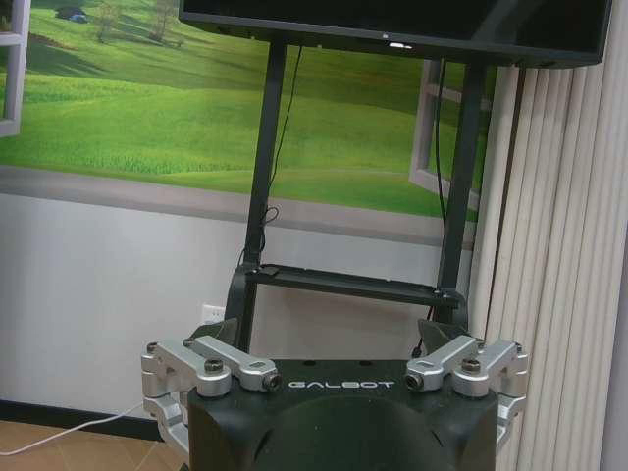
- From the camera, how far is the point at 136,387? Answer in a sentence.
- In this image, the depth of the point at 136,387 is roughly 1129 mm.
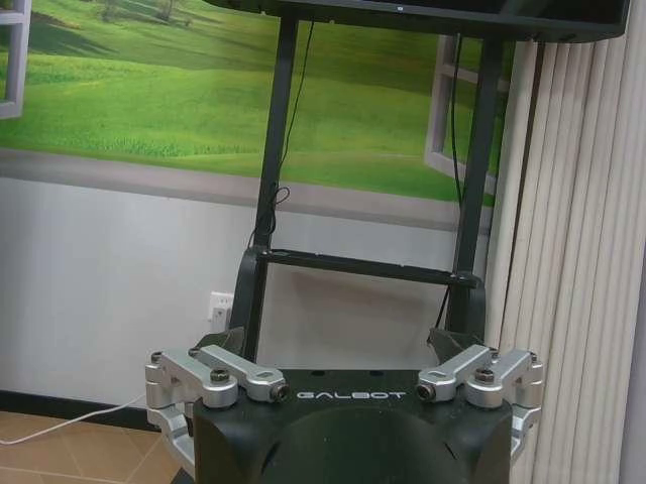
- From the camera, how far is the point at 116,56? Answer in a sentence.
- In this image, the depth of the point at 116,56 is roughly 1125 mm.
